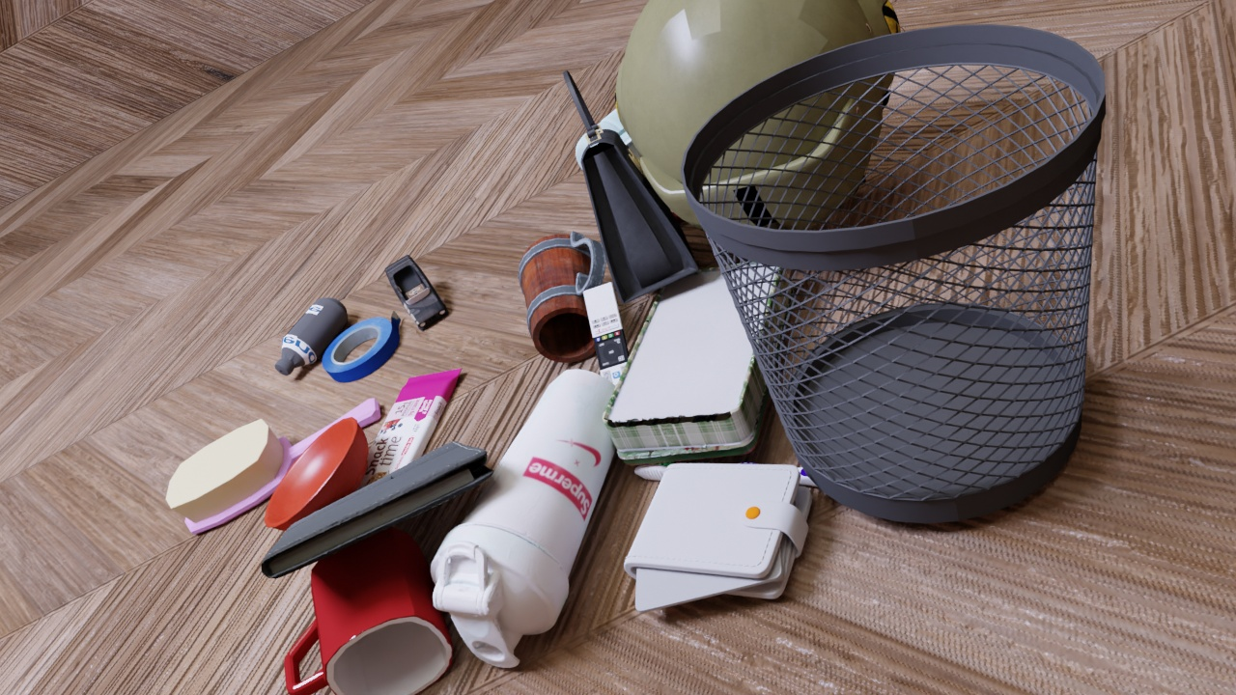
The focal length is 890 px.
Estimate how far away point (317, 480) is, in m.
0.800
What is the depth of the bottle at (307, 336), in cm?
106.1
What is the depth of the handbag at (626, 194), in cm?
81.6
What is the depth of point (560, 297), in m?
0.803
